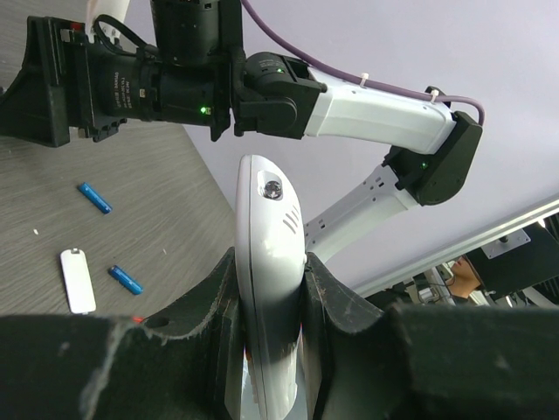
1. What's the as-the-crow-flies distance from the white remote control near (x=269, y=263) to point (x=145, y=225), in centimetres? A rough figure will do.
41 cm
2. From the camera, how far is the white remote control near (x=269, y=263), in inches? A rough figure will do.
4 in
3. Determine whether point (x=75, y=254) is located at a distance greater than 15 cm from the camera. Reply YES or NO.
YES
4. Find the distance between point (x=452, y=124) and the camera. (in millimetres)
383 mm
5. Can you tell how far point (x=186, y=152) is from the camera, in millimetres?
729 mm
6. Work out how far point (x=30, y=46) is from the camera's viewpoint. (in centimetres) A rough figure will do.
26 cm
